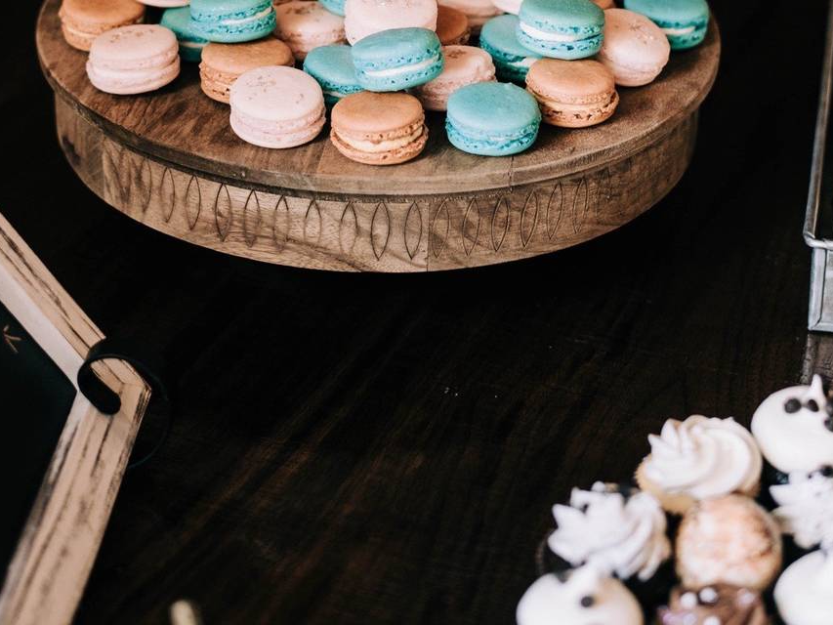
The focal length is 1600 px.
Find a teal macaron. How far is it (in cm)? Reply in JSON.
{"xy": [492, 119], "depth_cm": 71.6}
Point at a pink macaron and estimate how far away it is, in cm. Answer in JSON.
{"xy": [276, 106], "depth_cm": 73.0}
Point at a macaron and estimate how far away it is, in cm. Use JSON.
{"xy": [379, 128], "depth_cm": 71.3}
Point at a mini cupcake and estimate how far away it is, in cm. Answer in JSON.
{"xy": [700, 462], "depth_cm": 63.5}
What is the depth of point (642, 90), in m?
0.779
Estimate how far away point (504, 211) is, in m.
0.730
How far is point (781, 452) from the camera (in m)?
0.649
